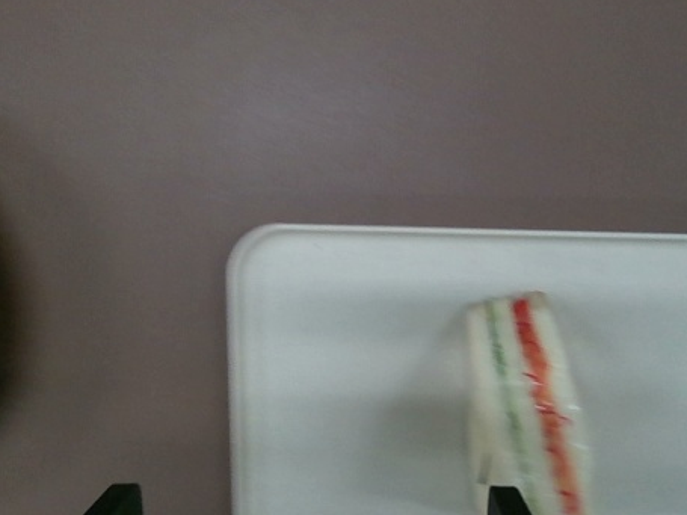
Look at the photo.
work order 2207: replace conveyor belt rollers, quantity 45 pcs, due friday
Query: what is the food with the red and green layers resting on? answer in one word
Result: tray
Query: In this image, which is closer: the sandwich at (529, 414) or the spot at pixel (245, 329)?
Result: That's the sandwich at (529, 414).
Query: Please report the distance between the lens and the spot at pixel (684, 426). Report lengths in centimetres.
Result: Looks like 36.2 cm.
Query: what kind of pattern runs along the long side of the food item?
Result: lengthwise stripes
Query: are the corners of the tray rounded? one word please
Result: yes
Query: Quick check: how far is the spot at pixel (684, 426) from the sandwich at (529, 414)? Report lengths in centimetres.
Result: 13.4 cm or so.
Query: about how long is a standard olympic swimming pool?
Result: 50 meters
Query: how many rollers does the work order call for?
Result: 45 pcs
